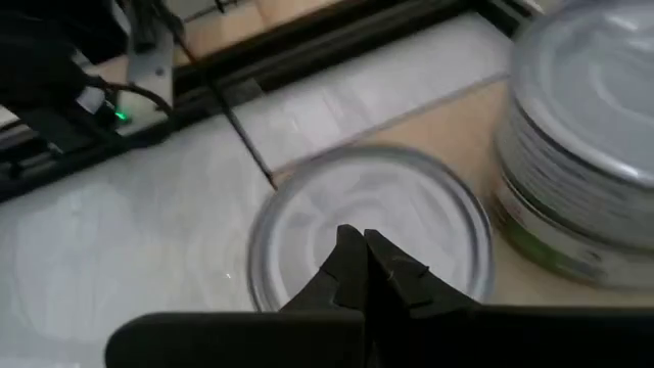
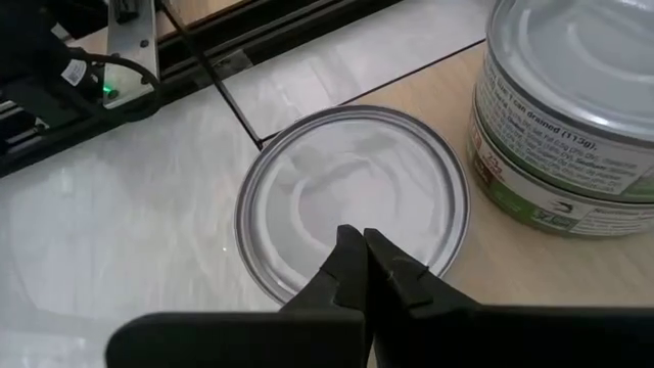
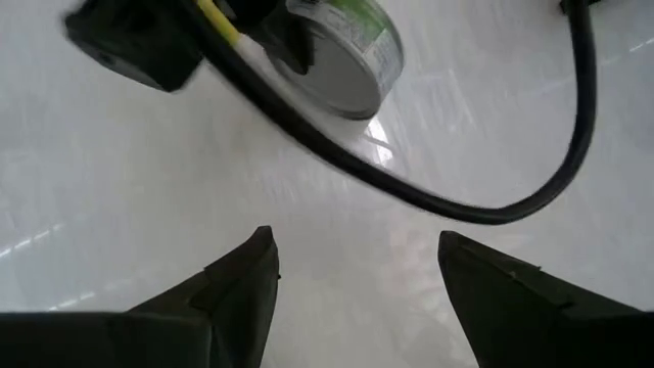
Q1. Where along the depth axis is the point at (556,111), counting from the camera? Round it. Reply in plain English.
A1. The depth of the point at (556,111) is 26 cm.

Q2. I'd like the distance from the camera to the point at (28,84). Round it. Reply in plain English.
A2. The point at (28,84) lies at roughly 24 cm from the camera.

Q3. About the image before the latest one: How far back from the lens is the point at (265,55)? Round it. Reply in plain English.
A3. Along the camera's viewing axis, the point at (265,55) is 31 cm out.

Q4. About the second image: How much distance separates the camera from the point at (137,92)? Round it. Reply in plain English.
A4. The z-distance from the camera to the point at (137,92) is 29 cm.

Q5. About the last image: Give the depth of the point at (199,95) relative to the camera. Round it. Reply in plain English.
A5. The camera is separated from the point at (199,95) by 24 cm.

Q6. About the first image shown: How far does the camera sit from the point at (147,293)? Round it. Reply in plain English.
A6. The point at (147,293) sits 23 cm from the camera.

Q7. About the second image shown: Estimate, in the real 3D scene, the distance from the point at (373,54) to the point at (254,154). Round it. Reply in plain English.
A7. A string stretched from the point at (373,54) to the point at (254,154) would measure 13 cm.

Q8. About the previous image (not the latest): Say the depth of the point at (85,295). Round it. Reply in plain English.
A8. The camera depth at the point at (85,295) is 23 cm.

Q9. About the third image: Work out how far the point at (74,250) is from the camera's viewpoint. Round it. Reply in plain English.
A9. The point at (74,250) appears at a camera distance of 23 cm.

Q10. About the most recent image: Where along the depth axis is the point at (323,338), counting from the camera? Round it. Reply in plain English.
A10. The point at (323,338) has a depth from the camera of 24 cm.

